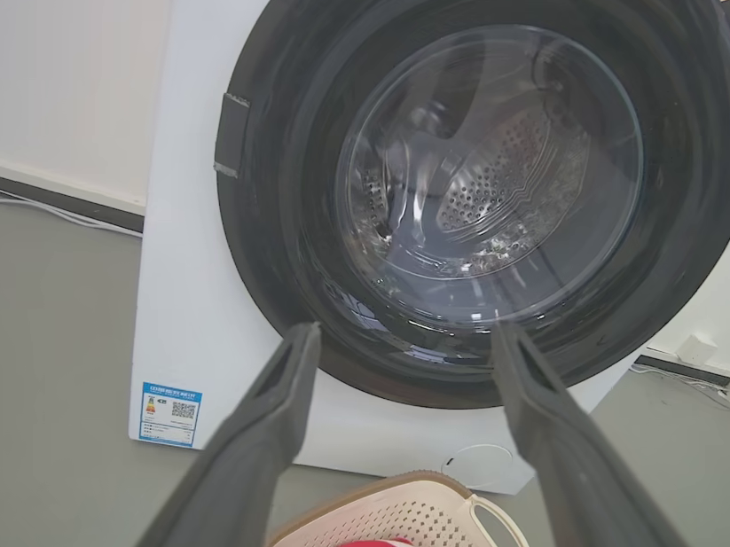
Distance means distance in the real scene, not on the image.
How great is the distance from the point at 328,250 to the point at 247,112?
140 millimetres

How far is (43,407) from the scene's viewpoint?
609mm

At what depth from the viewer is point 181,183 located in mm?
397

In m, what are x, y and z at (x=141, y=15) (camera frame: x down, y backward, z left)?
(-0.512, -0.888, 0.443)

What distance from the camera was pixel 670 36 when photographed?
307mm

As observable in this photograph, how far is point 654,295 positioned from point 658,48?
0.24 meters

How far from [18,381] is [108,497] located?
229 mm

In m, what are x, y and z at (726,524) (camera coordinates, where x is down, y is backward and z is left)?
(0.503, -0.774, -0.717)

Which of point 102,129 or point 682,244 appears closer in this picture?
point 682,244

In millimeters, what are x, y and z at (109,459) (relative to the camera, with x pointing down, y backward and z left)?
(235, -572, 321)

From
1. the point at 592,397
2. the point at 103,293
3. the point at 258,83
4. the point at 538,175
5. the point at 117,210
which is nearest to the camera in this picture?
the point at 258,83

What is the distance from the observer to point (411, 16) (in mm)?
318

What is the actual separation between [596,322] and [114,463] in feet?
1.99

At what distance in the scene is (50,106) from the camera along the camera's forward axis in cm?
98.7

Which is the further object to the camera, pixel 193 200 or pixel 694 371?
pixel 694 371

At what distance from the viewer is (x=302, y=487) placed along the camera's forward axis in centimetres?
60.4

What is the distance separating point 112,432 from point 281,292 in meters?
0.37

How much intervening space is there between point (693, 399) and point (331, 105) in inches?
51.39

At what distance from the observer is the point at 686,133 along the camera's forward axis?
1.136ft

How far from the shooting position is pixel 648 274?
42.2 centimetres

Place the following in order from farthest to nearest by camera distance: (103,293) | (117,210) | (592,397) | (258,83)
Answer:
1. (117,210)
2. (103,293)
3. (592,397)
4. (258,83)

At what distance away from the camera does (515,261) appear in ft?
1.55

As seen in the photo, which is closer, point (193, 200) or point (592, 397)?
point (193, 200)
